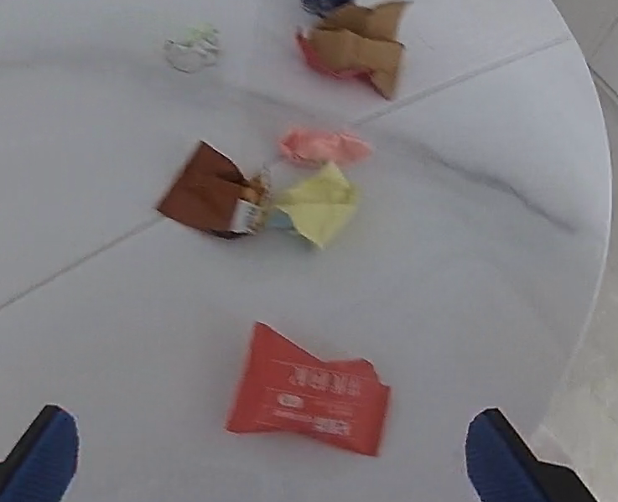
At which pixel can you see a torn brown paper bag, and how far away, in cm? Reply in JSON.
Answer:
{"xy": [359, 45], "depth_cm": 36.6}

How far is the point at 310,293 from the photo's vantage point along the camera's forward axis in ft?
0.96

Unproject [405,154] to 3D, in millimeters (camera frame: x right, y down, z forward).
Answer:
(68, -68, 355)

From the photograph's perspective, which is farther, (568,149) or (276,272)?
(568,149)

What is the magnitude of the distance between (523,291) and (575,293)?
47mm

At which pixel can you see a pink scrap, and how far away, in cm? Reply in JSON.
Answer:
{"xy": [323, 147], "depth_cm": 32.3}

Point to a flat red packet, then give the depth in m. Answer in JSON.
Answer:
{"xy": [304, 381], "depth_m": 0.245}

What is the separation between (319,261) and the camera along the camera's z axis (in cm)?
30.2

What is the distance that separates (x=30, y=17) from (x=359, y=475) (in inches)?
17.01

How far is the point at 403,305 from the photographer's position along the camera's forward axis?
299mm

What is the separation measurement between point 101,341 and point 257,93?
0.20m

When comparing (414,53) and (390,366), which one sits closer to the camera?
(390,366)

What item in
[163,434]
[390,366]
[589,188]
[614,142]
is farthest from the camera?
[614,142]

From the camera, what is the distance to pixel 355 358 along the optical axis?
27.8cm

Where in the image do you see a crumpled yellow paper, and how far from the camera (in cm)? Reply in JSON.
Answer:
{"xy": [323, 202], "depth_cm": 29.9}

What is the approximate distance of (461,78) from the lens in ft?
1.36

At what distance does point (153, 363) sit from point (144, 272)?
5.3 centimetres

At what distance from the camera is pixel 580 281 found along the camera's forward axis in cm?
33.5

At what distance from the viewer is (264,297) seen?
286 mm

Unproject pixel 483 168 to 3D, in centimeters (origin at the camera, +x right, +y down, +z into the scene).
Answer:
(12.9, -6.2, 36.5)

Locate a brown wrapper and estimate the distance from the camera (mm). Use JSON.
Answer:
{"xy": [205, 188], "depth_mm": 296}

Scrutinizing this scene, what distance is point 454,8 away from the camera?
0.47 meters
